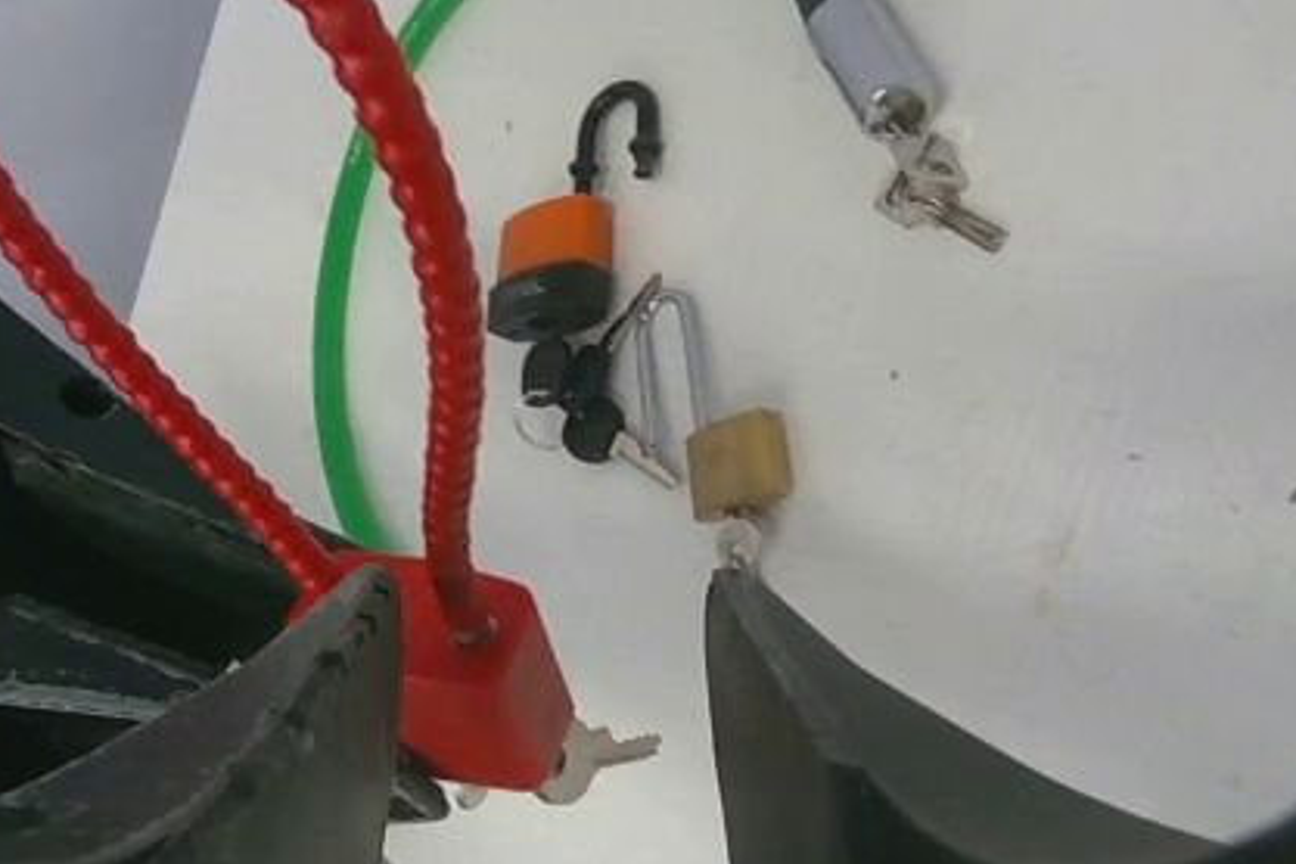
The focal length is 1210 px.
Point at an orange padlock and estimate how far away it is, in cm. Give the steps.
Pixel: (557, 243)
Edges: (531, 340), (621, 82)
Apparent size = √((621 - 531)² + (340 - 82)²) = 273 px
Real size ≈ 9.3 cm
Distance = focal length × real size / apparent size = 1210 × 9.3 / 273 = 41.2 cm
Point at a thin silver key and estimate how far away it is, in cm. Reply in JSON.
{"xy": [595, 747], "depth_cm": 19.3}
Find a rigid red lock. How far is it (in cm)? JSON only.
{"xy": [489, 710], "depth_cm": 16.2}
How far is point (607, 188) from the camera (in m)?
0.414
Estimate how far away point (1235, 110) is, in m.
0.269
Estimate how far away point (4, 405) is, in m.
0.192
